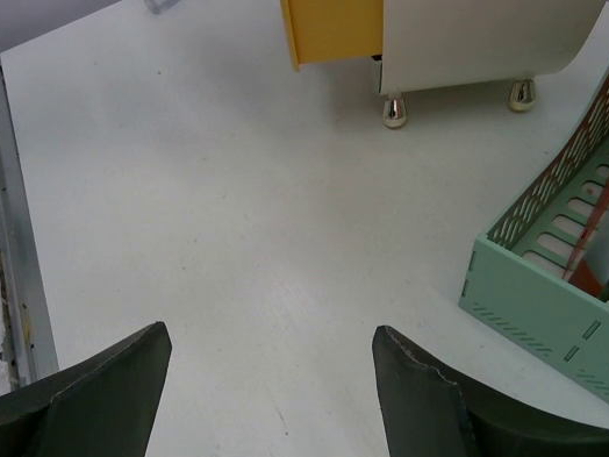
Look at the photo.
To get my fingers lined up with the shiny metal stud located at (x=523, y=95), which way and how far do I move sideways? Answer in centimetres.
Right 23.1 cm.
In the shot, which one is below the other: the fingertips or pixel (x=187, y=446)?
Pixel (x=187, y=446).
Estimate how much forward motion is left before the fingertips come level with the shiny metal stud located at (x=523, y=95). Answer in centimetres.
34.0 cm.
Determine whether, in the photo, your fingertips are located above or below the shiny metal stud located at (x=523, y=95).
Below.
